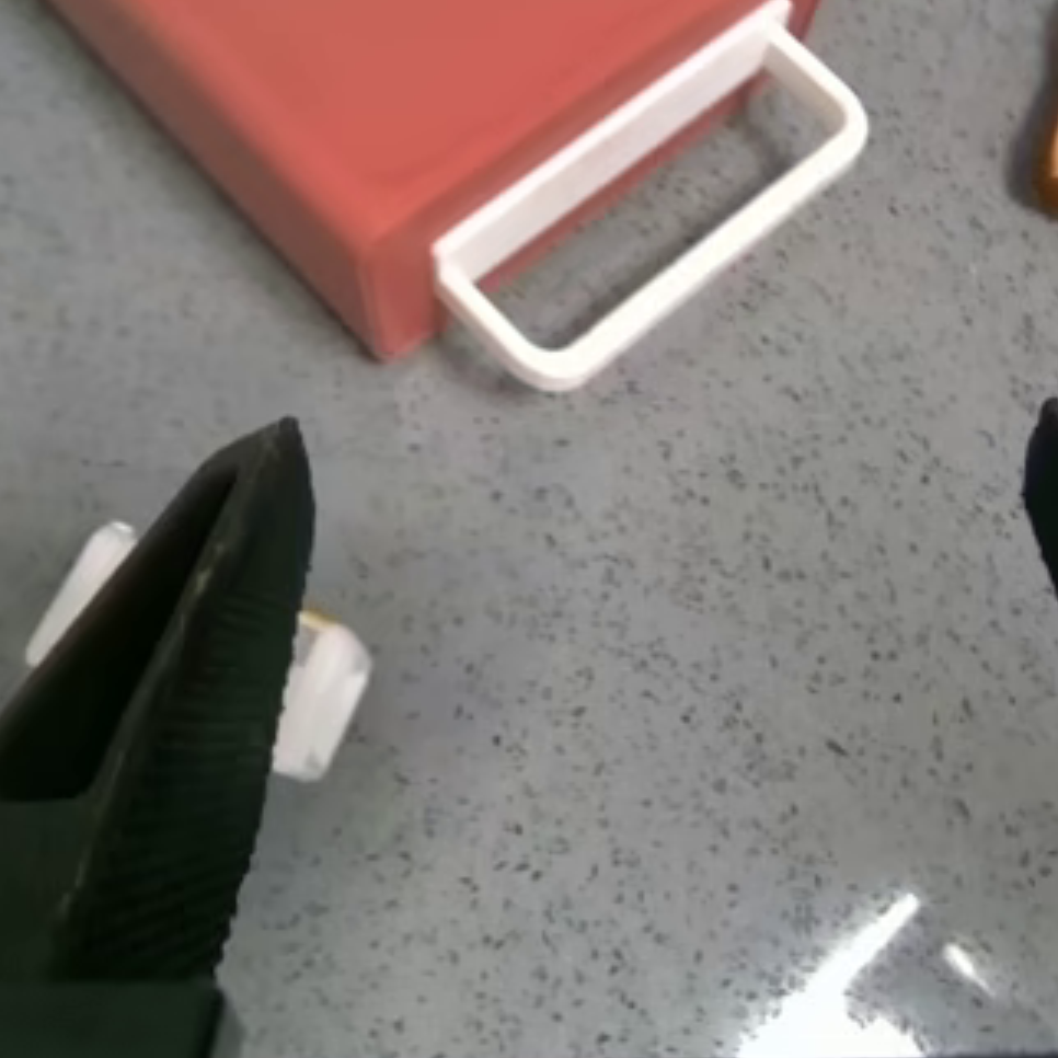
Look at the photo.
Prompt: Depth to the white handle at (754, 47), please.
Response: 35.0 centimetres

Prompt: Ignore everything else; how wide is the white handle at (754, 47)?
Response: 5.8 centimetres

